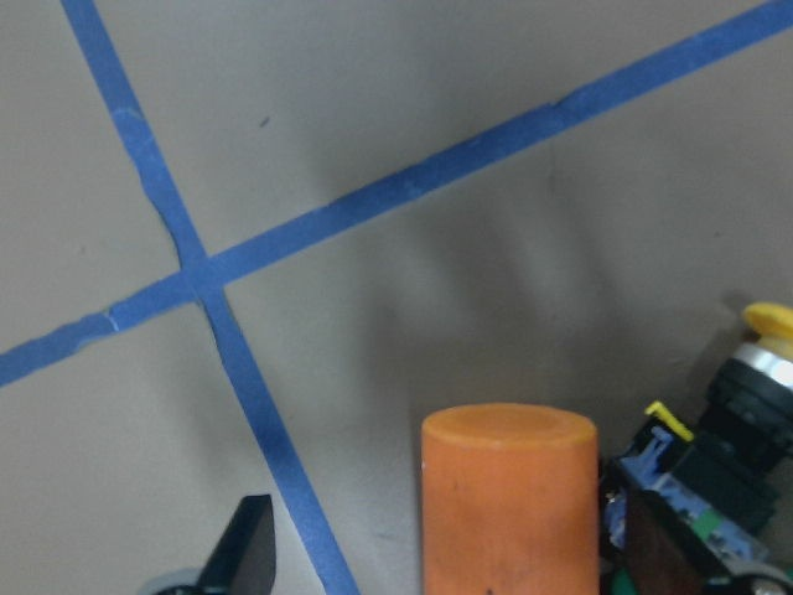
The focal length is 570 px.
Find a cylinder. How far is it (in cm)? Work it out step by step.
Position in the image: (508, 467)
Endpoints: (423, 498), (596, 498)
Apparent size = 596 − 423 = 173 px
Actual size ≈ 4.3 cm
Distance = focal length × actual size ÷ apparent size = 570 × 4.3 ÷ 173 = 14.2 cm
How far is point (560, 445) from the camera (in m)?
0.14
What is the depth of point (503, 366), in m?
0.18
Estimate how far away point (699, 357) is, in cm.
17.5
